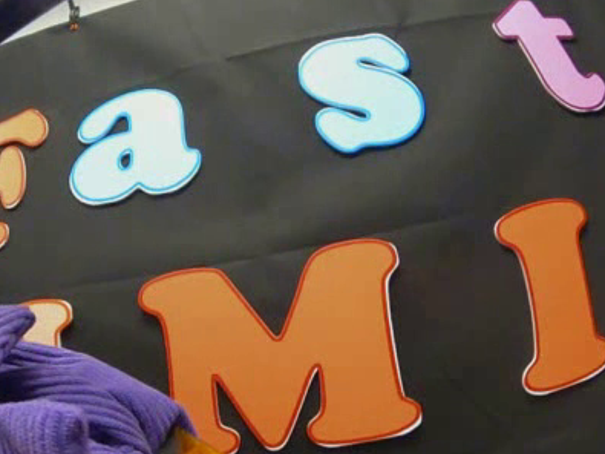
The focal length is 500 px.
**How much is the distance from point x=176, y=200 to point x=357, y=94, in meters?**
~0.365 m

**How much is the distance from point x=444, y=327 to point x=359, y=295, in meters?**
~0.137 m

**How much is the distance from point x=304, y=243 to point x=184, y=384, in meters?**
~0.293 m

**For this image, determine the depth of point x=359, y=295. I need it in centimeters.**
~69.6 cm

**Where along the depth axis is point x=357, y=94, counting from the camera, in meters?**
~0.805 m

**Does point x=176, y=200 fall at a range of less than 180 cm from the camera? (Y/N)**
Y

